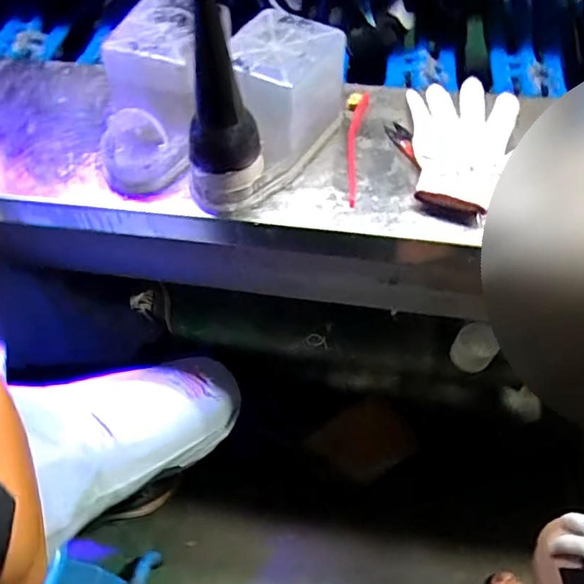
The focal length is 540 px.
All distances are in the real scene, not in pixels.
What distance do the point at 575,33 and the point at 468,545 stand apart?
948 mm

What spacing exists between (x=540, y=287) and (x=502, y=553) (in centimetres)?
57.3

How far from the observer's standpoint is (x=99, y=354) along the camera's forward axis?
3.579 ft

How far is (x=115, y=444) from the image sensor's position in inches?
24.10

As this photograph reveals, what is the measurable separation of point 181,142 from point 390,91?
265 mm

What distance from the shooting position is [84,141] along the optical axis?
0.633m

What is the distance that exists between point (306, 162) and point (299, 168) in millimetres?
12

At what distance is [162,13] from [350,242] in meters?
0.302

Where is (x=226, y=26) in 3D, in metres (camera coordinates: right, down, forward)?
(-0.068, -0.267, 0.582)

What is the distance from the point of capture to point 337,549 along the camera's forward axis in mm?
1078

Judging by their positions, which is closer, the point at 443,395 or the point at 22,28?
the point at 22,28

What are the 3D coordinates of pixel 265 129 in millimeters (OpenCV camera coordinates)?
(-26, -151, 530)

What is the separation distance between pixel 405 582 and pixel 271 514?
0.303 metres

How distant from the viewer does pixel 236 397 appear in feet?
2.750

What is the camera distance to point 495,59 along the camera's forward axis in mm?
769

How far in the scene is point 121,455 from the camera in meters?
0.622

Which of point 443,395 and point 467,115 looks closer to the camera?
point 467,115

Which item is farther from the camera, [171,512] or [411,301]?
[171,512]

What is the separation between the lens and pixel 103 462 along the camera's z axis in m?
0.601

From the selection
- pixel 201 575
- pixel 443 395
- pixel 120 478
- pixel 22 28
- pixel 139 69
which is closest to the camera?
pixel 139 69

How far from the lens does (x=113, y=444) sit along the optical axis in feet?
2.001

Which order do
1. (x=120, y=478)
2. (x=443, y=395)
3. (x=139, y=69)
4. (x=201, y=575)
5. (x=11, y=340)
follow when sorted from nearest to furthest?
1. (x=139, y=69)
2. (x=120, y=478)
3. (x=11, y=340)
4. (x=201, y=575)
5. (x=443, y=395)

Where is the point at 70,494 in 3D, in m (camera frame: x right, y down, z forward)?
(-0.252, 0.229, 0.573)
